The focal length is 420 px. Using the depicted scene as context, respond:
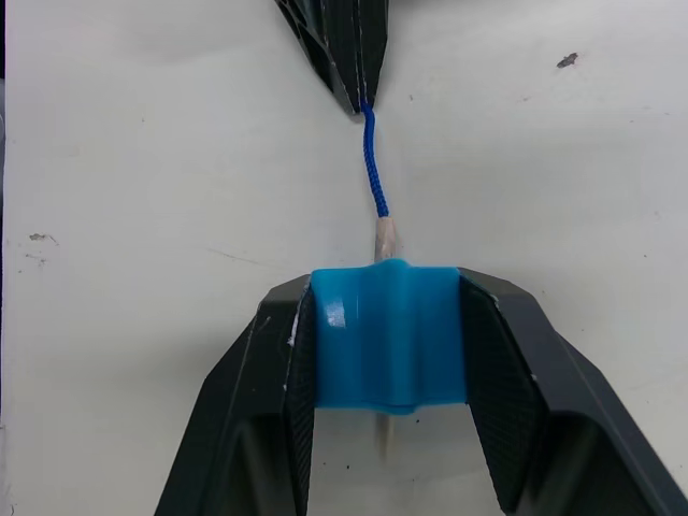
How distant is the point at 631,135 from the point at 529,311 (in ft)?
0.25

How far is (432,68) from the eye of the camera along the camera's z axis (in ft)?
0.39

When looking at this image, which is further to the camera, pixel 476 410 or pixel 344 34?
pixel 344 34

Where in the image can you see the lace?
(372, 172)

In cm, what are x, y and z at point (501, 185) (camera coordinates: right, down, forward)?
(4.1, -1.8, 11.0)

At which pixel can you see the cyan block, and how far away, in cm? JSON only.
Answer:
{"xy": [389, 334], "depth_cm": 8.1}

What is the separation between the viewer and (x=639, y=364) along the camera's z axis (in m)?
0.10

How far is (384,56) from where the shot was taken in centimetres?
12.0

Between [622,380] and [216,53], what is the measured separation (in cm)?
13.8

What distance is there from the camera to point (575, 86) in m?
0.12

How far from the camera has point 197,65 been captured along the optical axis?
121 mm

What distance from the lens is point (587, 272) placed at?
0.340ft

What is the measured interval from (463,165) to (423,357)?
0.180ft

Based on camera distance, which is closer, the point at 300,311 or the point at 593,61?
the point at 300,311

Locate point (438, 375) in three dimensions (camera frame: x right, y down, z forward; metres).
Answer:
(0.019, 0.024, 0.083)

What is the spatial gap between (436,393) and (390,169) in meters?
0.06

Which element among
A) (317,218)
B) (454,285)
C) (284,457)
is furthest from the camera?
(317,218)

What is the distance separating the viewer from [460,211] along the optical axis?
0.11 metres

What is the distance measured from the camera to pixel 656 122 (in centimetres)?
11.5
